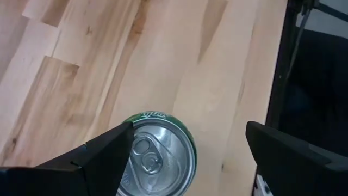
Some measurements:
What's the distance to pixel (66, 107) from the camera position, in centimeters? Roughly 21.9 centimeters from the viewpoint.
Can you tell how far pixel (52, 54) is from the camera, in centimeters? It's 22.4 centimeters away.
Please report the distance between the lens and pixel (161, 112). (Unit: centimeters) 23.9 centimeters from the camera.
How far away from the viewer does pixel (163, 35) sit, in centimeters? About 25.5 centimeters from the camera.
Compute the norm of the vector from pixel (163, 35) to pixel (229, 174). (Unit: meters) The distance is about 0.221 meters.
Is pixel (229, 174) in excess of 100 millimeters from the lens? Yes.
